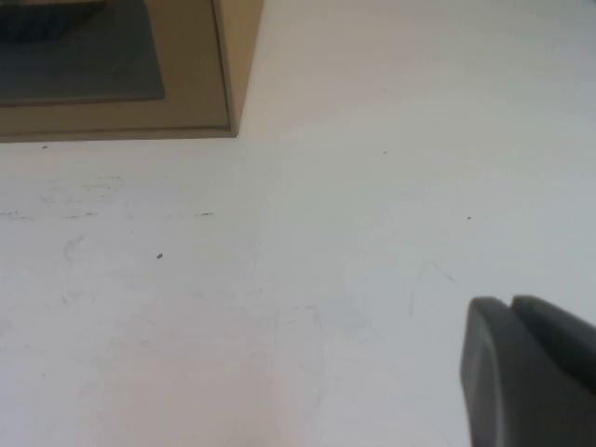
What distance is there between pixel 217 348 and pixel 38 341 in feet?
0.311

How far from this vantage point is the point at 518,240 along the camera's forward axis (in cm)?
32.4

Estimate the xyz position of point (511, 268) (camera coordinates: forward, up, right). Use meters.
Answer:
(0.308, -0.021, 0.120)

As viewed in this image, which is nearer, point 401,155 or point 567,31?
point 401,155

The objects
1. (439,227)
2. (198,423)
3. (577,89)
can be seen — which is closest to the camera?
(198,423)

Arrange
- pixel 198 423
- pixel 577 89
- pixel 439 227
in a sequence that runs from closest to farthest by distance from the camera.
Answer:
pixel 198 423 → pixel 439 227 → pixel 577 89

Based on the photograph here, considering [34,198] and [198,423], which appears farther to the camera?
[34,198]

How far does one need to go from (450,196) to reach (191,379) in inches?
7.84

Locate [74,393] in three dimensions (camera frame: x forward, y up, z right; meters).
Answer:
(0.267, -0.077, -0.102)

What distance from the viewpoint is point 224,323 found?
11.51 inches

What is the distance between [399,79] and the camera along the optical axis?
49.4cm

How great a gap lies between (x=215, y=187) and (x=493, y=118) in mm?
217

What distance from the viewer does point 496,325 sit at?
0.320ft

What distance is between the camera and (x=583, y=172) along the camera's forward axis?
369 millimetres

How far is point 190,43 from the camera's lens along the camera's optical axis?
375 millimetres

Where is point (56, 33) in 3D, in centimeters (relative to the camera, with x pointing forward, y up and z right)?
(37.7, 13.1, -15.5)

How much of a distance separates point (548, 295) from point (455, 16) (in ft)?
1.324

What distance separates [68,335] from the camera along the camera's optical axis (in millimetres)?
295

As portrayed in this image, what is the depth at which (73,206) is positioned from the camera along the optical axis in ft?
1.254

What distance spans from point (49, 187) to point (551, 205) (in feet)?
1.098

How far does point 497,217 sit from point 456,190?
35mm

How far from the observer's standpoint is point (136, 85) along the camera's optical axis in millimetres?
397

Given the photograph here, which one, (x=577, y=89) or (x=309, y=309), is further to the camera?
(x=577, y=89)
